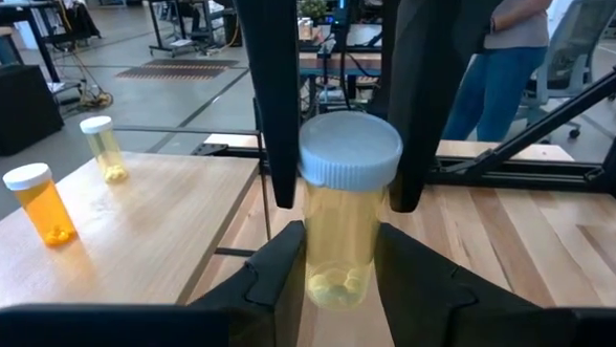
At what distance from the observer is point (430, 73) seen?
0.287ft

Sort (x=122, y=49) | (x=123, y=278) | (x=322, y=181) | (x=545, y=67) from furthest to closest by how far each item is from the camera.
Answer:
(x=122, y=49), (x=545, y=67), (x=123, y=278), (x=322, y=181)

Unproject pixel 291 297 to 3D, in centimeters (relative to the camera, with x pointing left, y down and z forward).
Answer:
(0.3, 2.6, 7.2)

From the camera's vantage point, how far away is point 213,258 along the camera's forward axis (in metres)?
0.450

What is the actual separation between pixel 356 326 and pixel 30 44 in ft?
16.138

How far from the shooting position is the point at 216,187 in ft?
1.076

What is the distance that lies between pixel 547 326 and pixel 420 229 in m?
0.468

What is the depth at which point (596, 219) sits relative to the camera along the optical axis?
0.485 meters

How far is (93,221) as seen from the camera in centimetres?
29.0

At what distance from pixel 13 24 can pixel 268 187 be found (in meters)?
4.107

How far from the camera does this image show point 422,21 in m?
0.088

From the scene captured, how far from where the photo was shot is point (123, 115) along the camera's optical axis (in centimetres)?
313.0

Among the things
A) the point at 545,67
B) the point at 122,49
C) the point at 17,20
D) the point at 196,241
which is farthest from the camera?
the point at 122,49

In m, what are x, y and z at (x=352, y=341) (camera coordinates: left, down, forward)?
(-0.045, 0.170, 0.339)

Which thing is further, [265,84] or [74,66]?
[74,66]

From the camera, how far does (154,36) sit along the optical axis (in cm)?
566.6

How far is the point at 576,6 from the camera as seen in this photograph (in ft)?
6.938

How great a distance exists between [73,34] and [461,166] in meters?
5.542

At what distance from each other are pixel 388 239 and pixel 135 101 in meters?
3.911

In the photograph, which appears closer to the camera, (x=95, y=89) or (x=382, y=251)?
(x=382, y=251)

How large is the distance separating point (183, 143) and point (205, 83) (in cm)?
156.1

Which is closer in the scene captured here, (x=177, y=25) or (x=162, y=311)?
(x=162, y=311)

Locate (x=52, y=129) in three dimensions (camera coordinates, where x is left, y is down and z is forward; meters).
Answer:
(2.113, -0.364, 2.832)
